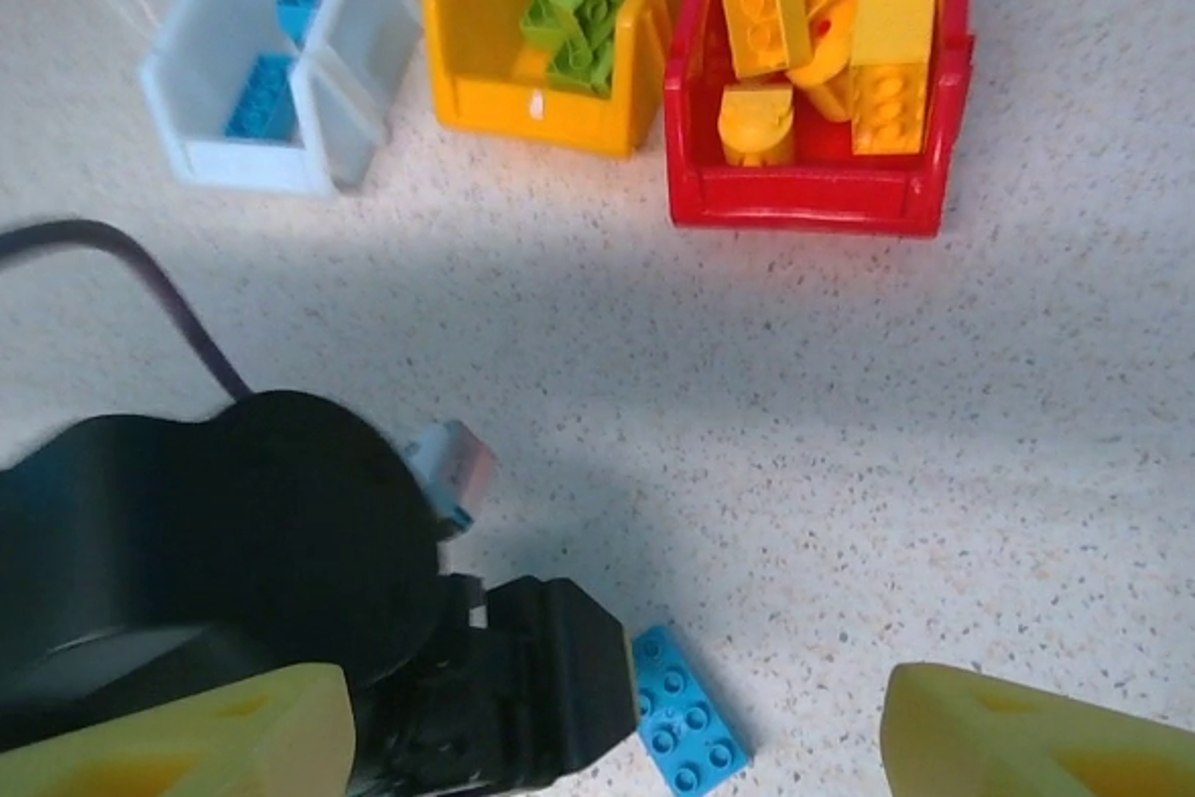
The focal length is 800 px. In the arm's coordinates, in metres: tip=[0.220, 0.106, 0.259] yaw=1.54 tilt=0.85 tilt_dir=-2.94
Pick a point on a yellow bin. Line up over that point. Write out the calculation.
Yellow bin: pixel (488, 78)
Where the gripper would land: (777, 700)
Offset right in the image ≈ -0.121 m
Offset up in the image ≈ 0.311 m
Image right, in the arm's axes = (cos(yaw), sin(yaw)) = (cos(1.54), sin(1.54)) = (0.031, 1.000)
Image up, in the arm's axes = (-sin(yaw), cos(yaw)) = (-1.000, 0.031)
Move = offset right × image right + offset up × image up = -0.121 × (0.031, 1.000) + 0.311 × (-1.000, 0.031) = (-0.315, -0.111) m
Goal = tip + move = (0.220, 0.106) + (-0.315, -0.111) = (-0.095, -0.005) m
Length of the move = √((-0.315)² + (-0.111)²) = 0.334 m
Lined up already (within 0.02 m)? 0.334 ≥ 0.02, so no
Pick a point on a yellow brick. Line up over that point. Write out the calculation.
Yellow brick: pixel (769, 33)
Where the gripper would land: (777, 700)
Offset right in the image ≈ 0.025 m
Offset up in the image ≈ 0.290 m
Image right, in the arm's axes = (cos(yaw), sin(yaw)) = (cos(1.54), sin(1.54)) = (0.031, 1.000)
Image up, in the arm's axes = (-sin(yaw), cos(yaw)) = (-1.000, 0.031)
Move = offset right × image right + offset up × image up = 0.025 × (0.031, 1.000) + 0.290 × (-1.000, 0.031) = (-0.289, 0.034) m
Goal = tip + move = (0.220, 0.106) + (-0.289, 0.034) = (-0.069, 0.140) m
Length of the move = √((-0.289)² + 0.034²) = 0.291 m
Lined up already (within 0.02 m)? 0.291 ≥ 0.02, so no
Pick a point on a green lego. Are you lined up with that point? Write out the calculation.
Green lego: pixel (539, 23)
Where the gripper would land: (777, 700)
Offset right in the image ≈ -0.102 m
Offset up in the image ≈ 0.368 m
Image right, in the arm's axes = (cos(yaw), sin(yaw)) = (cos(1.54), sin(1.54)) = (0.031, 1.000)
Image up, in the arm's axes = (-sin(yaw), cos(yaw)) = (-1.000, 0.031)
Move = offset right × image right + offset up × image up = -0.102 × (0.031, 1.000) + 0.368 × (-1.000, 0.031) = (-0.371, -0.091) m
Goal = tip + move = (0.220, 0.106) + (-0.371, -0.091) = (-0.151, 0.015) m
Length of the move = √((-0.371)² + (-0.091)²) = 0.382 m
Lined up (within 0.02 m)? 0.382 ≥ 0.02, so no
